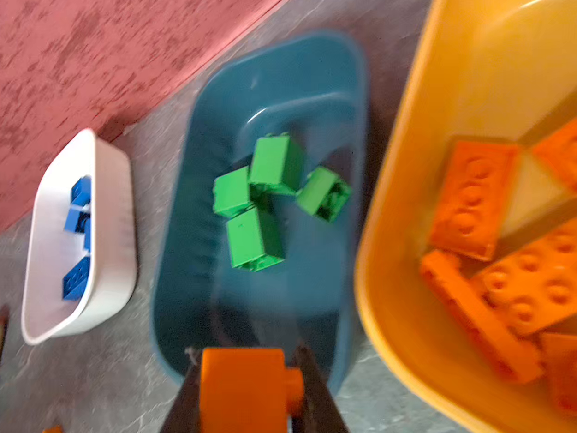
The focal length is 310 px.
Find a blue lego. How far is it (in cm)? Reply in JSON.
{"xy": [74, 281], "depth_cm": 42.2}
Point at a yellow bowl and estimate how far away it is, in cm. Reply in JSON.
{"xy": [563, 6], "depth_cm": 18.8}
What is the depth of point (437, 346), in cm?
17.0
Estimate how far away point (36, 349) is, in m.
0.485
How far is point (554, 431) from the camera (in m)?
0.128
